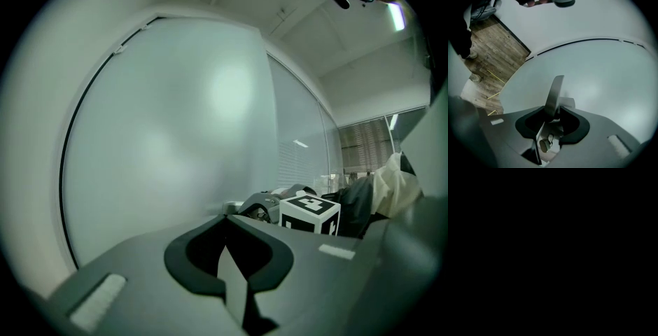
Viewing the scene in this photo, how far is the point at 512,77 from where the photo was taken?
71.8 cm

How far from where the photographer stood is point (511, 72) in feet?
2.413

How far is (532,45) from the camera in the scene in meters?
0.812

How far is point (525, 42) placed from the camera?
0.780 metres

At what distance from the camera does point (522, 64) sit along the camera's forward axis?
918 mm

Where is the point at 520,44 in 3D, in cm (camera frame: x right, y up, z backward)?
(-69.3, 82.9, -77.0)

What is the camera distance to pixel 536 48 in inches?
34.06

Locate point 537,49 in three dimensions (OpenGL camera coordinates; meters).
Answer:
(-0.319, 0.696, -0.866)

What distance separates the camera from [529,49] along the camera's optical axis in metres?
0.920

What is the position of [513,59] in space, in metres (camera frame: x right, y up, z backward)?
(-0.744, 0.451, -0.729)

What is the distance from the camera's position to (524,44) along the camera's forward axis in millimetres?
821

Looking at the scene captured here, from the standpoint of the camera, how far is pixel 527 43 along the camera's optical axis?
2.593 feet

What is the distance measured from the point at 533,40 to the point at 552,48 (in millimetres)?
464
